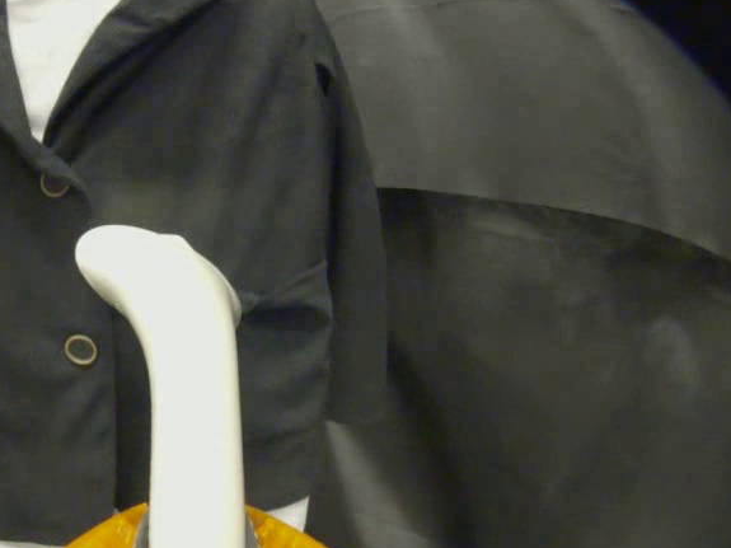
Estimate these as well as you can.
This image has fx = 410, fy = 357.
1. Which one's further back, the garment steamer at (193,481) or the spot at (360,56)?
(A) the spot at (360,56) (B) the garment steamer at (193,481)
(A) the spot at (360,56)
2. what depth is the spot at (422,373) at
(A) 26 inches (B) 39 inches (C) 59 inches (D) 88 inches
(A) 26 inches
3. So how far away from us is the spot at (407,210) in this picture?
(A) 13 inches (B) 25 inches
(B) 25 inches
